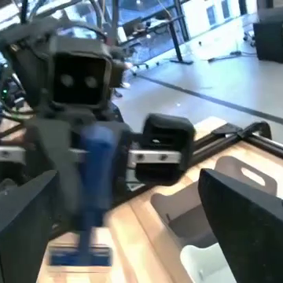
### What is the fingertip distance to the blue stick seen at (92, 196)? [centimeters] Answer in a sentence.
The separation between the fingertips and the blue stick seen at (92, 196) measures 3.0 cm.

